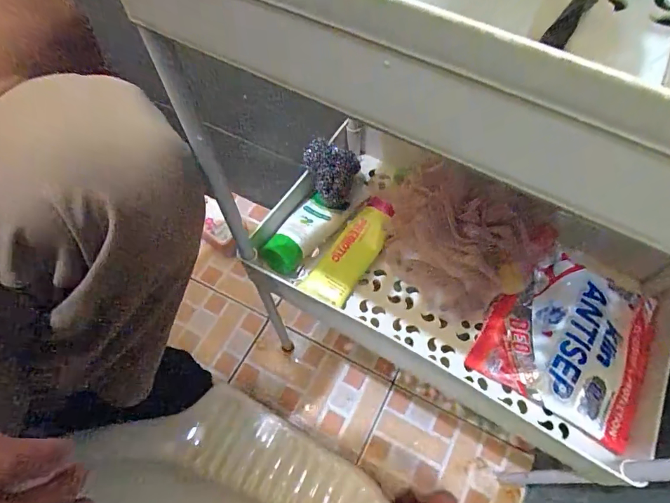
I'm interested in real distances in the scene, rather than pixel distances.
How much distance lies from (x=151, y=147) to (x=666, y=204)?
0.883ft

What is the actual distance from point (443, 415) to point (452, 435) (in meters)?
0.026

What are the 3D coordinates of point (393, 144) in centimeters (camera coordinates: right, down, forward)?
(6.3, -11.5, 45.2)

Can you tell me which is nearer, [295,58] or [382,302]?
[295,58]

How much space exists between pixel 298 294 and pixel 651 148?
290 mm

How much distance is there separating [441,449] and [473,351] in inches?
9.60

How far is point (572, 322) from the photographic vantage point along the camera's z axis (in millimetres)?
351

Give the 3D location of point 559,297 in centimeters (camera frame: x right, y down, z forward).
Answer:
(20.0, 4.1, 36.7)

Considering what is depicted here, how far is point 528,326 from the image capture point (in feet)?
1.195

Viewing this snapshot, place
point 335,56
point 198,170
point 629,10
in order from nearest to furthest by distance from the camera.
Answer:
1. point 335,56
2. point 629,10
3. point 198,170

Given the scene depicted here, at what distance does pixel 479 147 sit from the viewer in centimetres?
12.9

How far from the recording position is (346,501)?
481mm

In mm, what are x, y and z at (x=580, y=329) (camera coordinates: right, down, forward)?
(207, 65, 347)

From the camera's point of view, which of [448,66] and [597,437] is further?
[597,437]

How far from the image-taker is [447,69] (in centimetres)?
11.5

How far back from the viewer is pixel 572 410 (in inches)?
12.79

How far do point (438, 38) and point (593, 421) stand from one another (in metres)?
0.331

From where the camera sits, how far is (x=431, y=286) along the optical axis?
1.295ft

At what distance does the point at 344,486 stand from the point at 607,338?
0.327 m

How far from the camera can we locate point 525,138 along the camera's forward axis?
0.389ft

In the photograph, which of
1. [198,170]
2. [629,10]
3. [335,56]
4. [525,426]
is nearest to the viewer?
[335,56]

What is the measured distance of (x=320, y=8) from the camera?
0.124 metres

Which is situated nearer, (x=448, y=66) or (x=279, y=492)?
(x=448, y=66)
